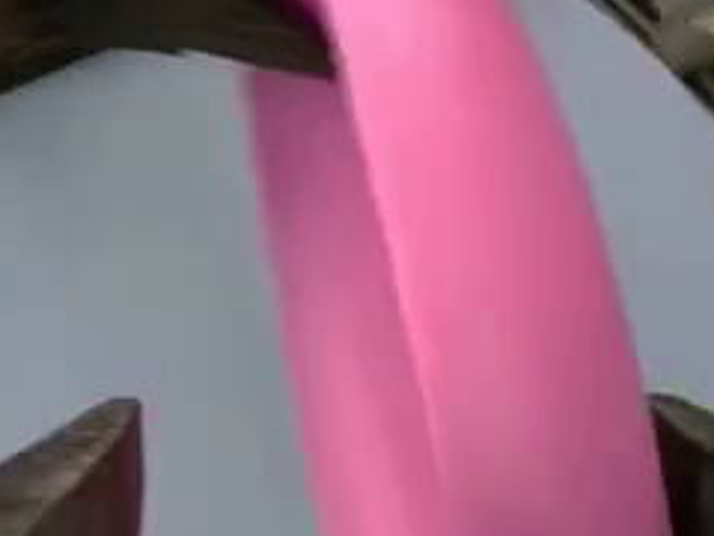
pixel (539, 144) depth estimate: 8.4 cm
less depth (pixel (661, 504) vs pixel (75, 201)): Pixel (661, 504)
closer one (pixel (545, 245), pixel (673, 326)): Pixel (545, 245)
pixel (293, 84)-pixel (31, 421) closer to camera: Pixel (293, 84)
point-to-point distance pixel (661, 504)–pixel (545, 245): 2.4 cm
